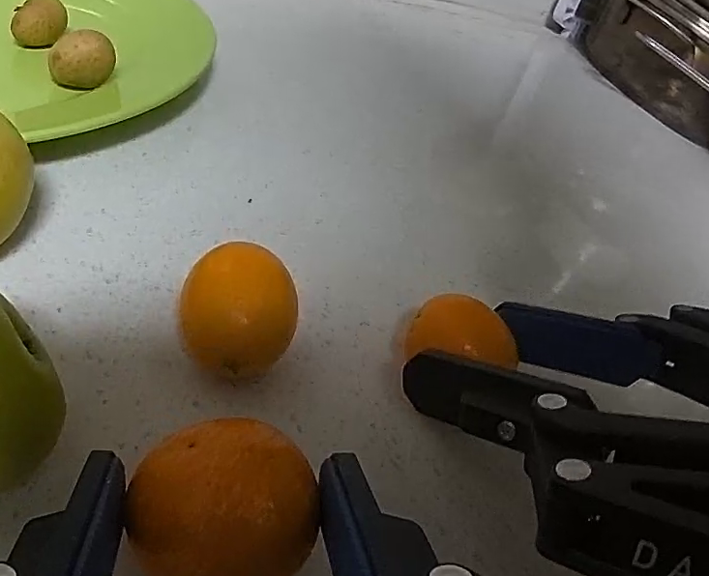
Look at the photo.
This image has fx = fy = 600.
Question: Pixel [71, 115] and pixel [97, 518]: which of them is farther from the lens? Tell me briefly.
Answer: pixel [71, 115]

Question: I'm trying to figure out if pixel [691, 71] or pixel [578, 513] is closer to the camera. Which? Tell me briefly.
Answer: Going with pixel [578, 513].

Question: Q: distance between pixel [27, 370] and pixel [691, 71] (mm)? Tell me briefly.
Answer: Somewhere around 573 mm.

Question: In terms of distance to the camera, which is greater: pixel [37, 532] or pixel [628, 85]? Tell me briefly.
Answer: It's pixel [628, 85].

